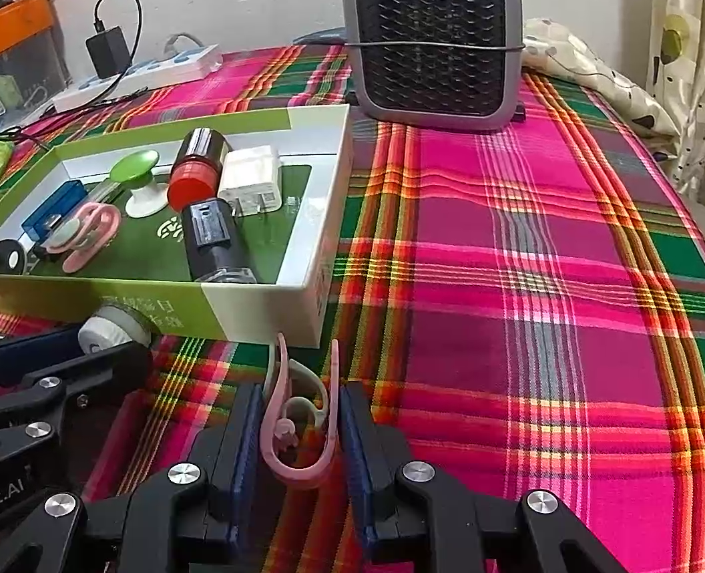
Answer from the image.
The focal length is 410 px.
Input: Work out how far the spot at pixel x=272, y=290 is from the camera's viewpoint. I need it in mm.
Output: About 133 millimetres.
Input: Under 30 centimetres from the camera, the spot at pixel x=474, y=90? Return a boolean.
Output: True
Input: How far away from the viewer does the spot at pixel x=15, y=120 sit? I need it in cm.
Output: It's roughly 49.4 centimetres from the lens.
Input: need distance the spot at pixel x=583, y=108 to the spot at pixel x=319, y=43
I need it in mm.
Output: 330 millimetres
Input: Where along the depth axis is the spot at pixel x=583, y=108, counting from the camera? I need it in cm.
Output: Maybe 31.1 centimetres.
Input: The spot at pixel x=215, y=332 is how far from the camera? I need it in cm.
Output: Roughly 15.7 centimetres.
